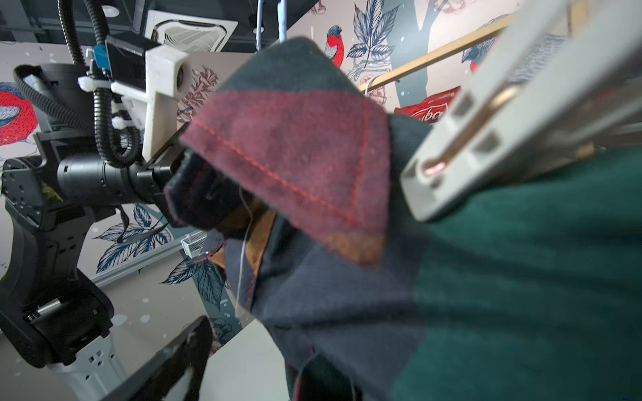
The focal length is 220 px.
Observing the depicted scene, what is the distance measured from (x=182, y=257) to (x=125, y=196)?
2.080ft

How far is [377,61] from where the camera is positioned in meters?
0.696

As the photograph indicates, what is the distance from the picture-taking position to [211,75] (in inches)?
33.30

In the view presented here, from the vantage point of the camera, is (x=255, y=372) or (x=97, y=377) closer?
(x=97, y=377)

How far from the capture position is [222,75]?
2.856ft

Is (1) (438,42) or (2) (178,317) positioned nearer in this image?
(1) (438,42)

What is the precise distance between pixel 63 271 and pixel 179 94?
1.104 ft

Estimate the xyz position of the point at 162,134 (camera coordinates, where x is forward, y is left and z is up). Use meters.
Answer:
(0.201, 0.143, 0.053)

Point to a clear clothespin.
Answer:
[503,132]

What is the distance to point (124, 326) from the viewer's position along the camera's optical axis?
0.654 meters

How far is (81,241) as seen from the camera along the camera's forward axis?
0.304 m

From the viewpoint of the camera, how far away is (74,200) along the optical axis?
0.757 feet

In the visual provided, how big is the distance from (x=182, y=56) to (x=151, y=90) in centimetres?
3.5

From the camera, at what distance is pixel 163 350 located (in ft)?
0.243

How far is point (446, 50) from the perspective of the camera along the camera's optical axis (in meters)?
0.321

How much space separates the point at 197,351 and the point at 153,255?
30.27 inches

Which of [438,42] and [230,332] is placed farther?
[230,332]

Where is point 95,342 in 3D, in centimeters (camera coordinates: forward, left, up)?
(37.4, 37.8, -22.3)
